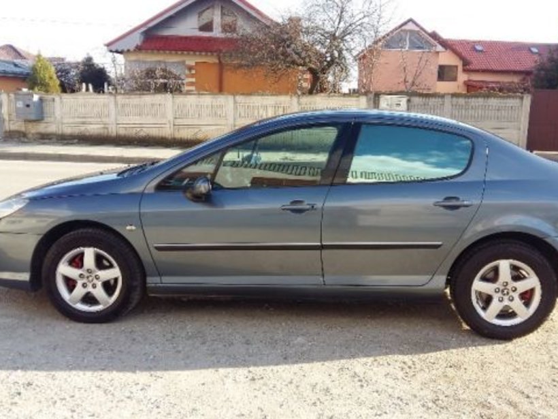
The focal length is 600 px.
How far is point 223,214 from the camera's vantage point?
12.7ft

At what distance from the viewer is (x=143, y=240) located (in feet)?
13.0

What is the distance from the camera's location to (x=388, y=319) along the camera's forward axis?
417 cm

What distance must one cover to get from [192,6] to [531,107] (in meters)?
16.3

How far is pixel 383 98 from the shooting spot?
17.7m

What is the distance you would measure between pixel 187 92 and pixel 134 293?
15.6m

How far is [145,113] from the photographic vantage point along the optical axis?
742 inches

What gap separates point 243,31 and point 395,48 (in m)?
15.0

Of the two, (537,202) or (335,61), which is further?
(335,61)

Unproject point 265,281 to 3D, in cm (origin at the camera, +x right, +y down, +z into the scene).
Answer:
(-9, 47, 394)

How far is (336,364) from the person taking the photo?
137 inches

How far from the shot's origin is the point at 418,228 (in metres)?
3.75

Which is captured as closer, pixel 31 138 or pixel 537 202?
pixel 537 202

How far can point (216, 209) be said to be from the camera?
12.7ft

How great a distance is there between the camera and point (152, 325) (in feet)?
13.3

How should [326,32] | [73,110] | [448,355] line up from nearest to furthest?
1. [448,355]
2. [73,110]
3. [326,32]

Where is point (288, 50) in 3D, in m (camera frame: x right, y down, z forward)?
(0.35, -5.96, 22.59)

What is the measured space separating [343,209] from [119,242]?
1.47m

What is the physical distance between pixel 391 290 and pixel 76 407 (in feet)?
6.47

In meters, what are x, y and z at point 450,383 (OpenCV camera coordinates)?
(0.93, 0.95, 3.24)

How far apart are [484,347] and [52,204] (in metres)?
2.92

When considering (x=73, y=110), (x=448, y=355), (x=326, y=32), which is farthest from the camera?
(x=326, y=32)
